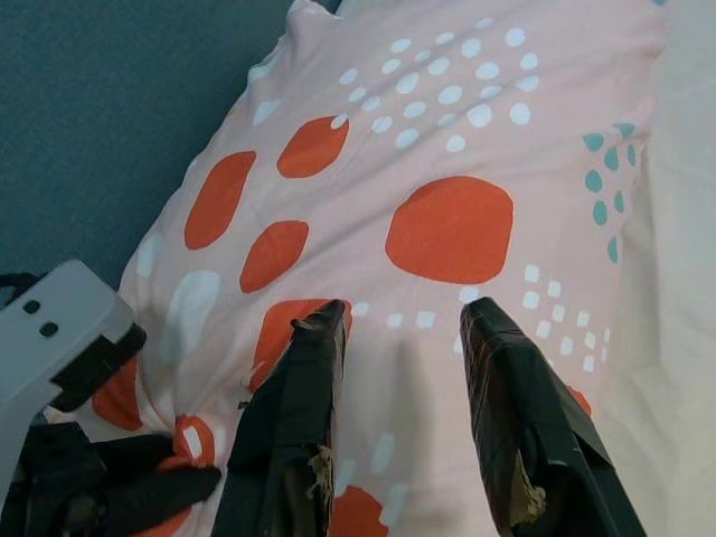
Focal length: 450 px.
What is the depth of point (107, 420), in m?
0.268
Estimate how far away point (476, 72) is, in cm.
24.2
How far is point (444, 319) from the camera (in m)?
0.189
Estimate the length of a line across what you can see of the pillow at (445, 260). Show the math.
True size ~ 26.4 cm
Edges: (162, 213), (617, 289)
Size in the image = sqrt((617 - 162)**2 + (289 - 213)**2) = 461 px
